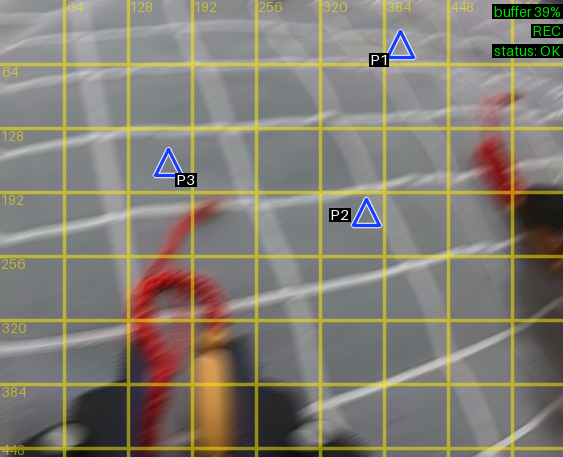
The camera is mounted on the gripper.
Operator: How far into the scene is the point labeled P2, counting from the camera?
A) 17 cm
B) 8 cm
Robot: A
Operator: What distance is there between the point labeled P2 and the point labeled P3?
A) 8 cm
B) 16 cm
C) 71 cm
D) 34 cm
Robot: A
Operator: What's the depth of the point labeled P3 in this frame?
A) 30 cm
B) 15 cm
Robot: B
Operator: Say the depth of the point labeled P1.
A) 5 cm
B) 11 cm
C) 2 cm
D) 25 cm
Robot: D
